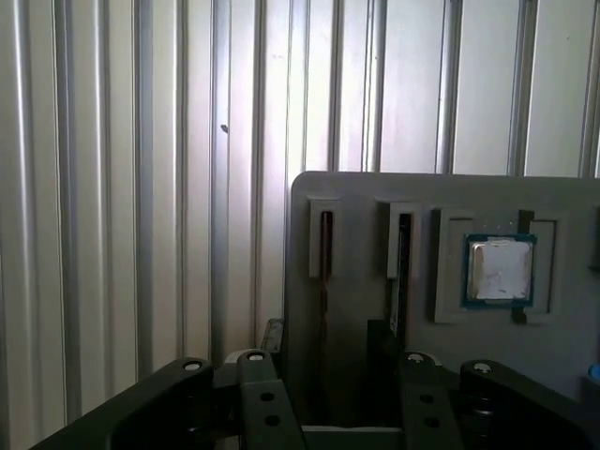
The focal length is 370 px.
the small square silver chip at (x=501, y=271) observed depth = 18 centimeters
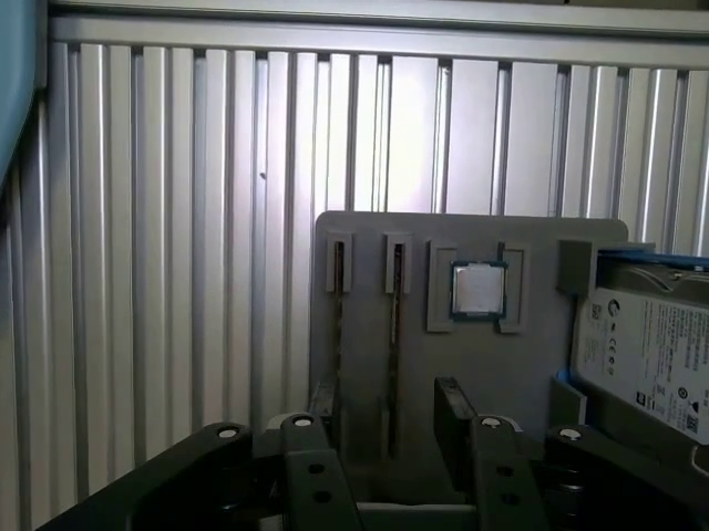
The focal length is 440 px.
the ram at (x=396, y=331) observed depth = 28 centimeters
